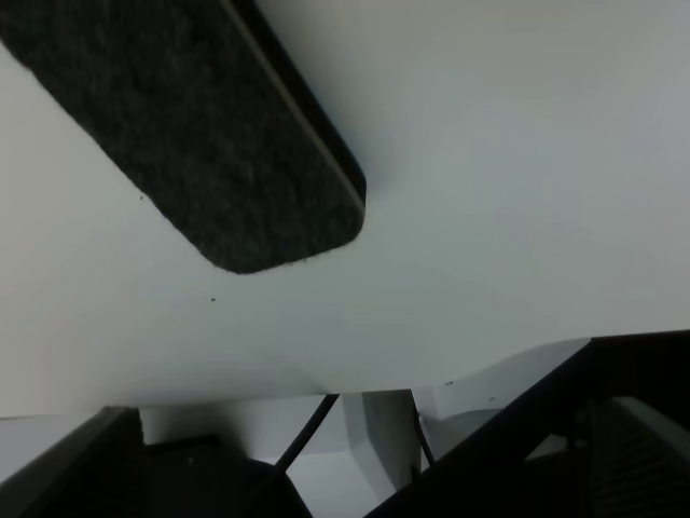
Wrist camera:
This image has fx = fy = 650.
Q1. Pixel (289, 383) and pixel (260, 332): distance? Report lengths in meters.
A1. Looks like 0.035m.

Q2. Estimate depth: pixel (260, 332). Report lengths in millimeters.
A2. Close to 243mm.

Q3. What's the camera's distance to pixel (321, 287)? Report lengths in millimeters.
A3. Its depth is about 222mm.

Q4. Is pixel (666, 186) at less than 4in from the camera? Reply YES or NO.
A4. NO

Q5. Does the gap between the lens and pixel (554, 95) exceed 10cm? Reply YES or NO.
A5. YES

